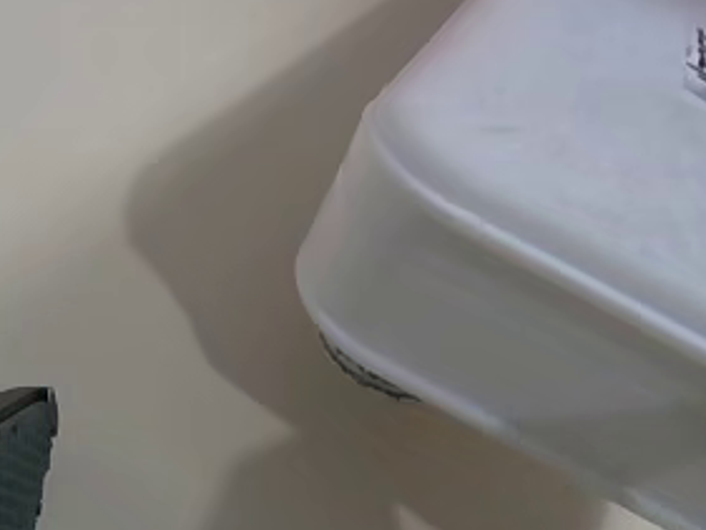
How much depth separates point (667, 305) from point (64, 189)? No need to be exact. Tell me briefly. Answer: Roughly 33 millimetres.
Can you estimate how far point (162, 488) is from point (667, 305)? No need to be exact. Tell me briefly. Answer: Just about 60 millimetres.
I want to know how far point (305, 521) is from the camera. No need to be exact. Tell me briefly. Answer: Somewhere near 124 millimetres.
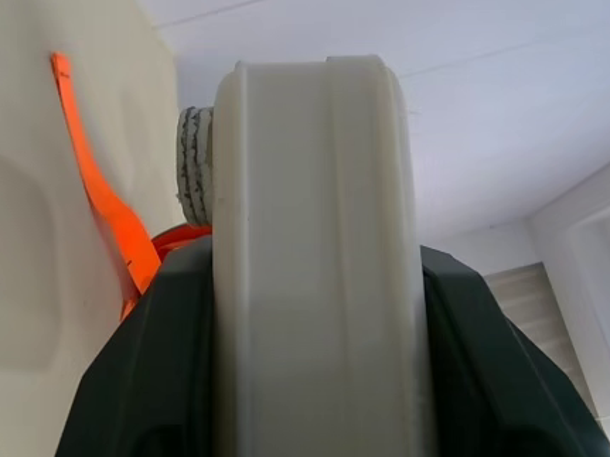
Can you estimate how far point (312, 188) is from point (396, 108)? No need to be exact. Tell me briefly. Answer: Just about 19 millimetres.
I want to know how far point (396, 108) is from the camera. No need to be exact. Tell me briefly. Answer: Somewhere near 83 millimetres.
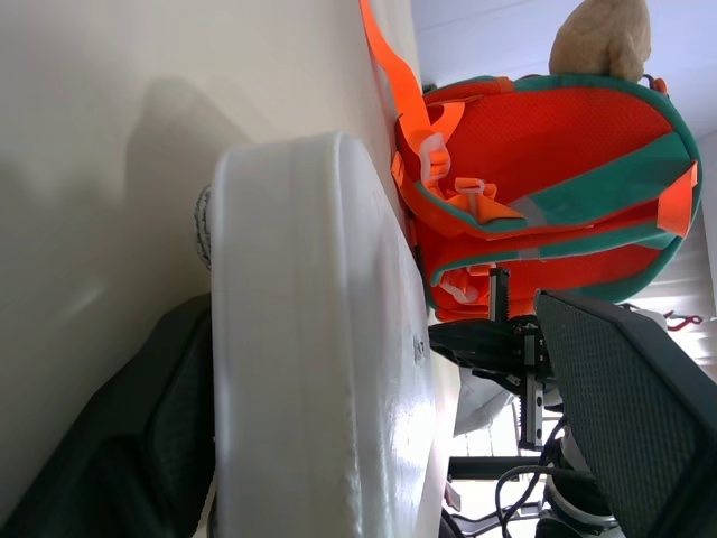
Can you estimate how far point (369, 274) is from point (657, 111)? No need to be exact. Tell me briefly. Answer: Just about 376 millimetres.
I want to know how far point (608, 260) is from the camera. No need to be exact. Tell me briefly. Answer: Somewhere near 408 millimetres.
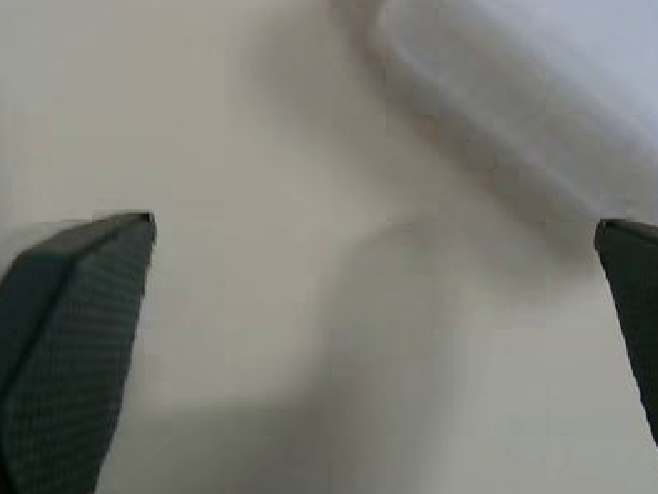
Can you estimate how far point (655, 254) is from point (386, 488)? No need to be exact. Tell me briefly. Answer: Just about 61 millimetres.
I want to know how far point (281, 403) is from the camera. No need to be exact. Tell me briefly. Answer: Somewhere near 115 millimetres.
